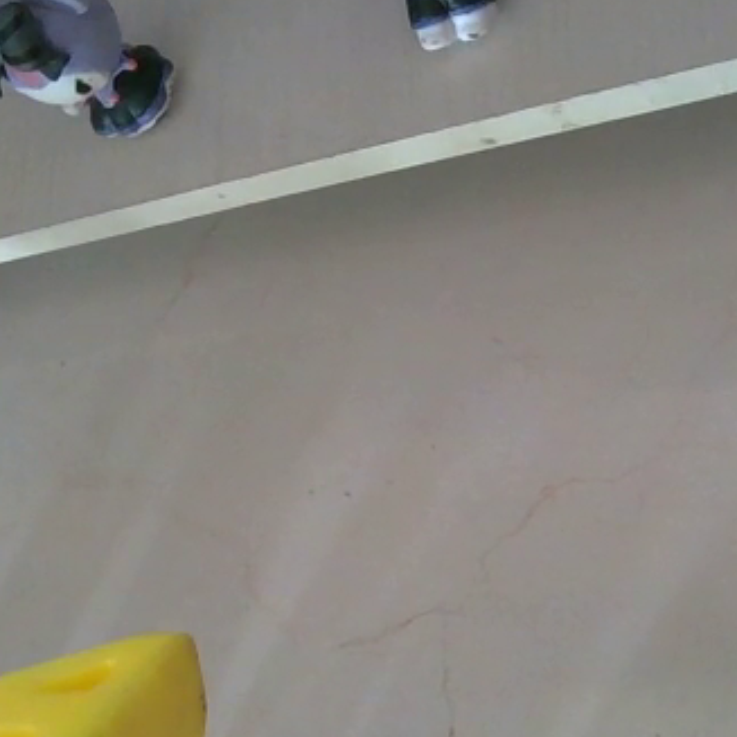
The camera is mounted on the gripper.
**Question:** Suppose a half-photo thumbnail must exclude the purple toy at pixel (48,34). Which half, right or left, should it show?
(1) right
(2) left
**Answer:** 1

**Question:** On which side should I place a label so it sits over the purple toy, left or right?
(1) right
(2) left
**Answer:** 2

